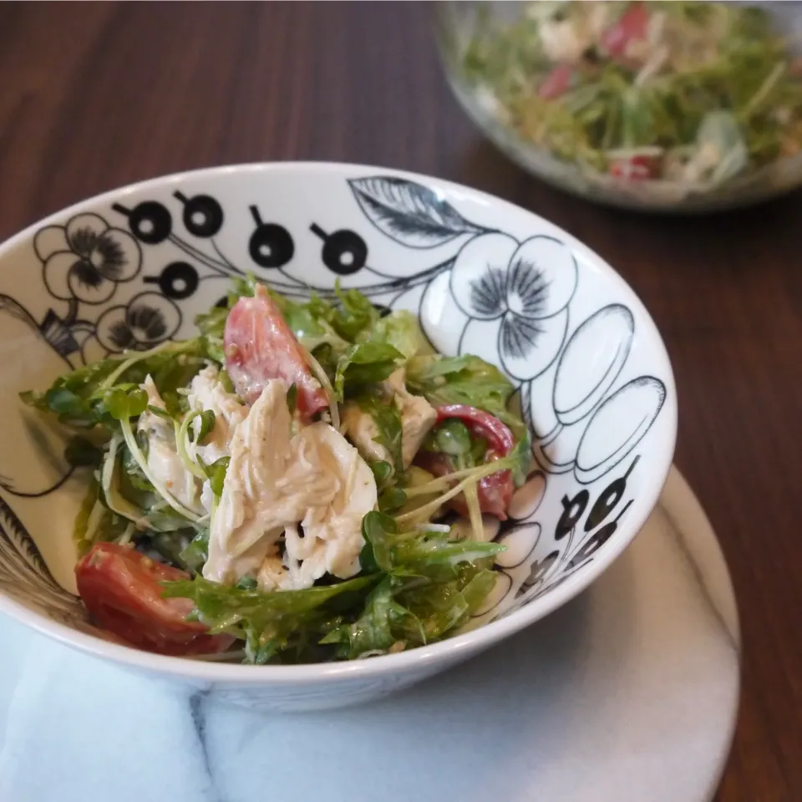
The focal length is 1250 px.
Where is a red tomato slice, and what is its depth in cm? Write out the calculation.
Pixel: (140, 603)
Endpoints: (82, 560), (210, 653)
Span in the image = √((210 - 82)² + (653 - 560)²) = 158 px
Physical span ≈ 3.8 cm
Depth = focal length · physical span / span in the image = 1250 · 3.8 / 158 = 30.1 cm
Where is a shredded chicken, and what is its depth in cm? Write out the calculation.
Pixel: (288, 500)
Endpoints: (275, 587), (281, 383)
Span in the image = √((281 - 275)² + (587 - 383)²) = 204 px
Physical span ≈ 4.8 cm
Depth = focal length · physical span / span in the image = 1250 · 4.8 / 204 = 29.4 cm
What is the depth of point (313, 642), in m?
0.293
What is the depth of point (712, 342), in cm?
42.7
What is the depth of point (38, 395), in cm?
32.5
